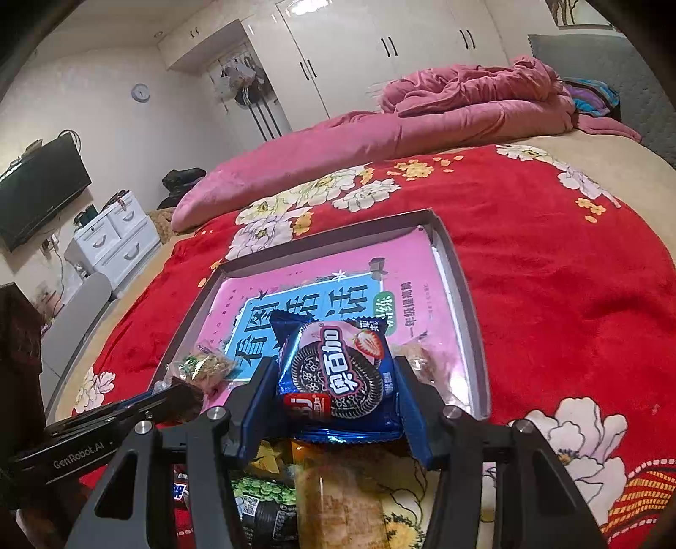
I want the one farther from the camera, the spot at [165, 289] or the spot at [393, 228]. The spot at [165, 289].
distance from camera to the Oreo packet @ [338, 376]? ~106 mm.
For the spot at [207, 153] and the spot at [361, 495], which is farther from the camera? The spot at [207, 153].
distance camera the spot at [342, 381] ~105 mm.
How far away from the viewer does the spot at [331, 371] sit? ~108 mm.
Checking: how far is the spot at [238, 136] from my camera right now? ~2732 mm.
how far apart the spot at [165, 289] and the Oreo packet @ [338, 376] ~480 mm.
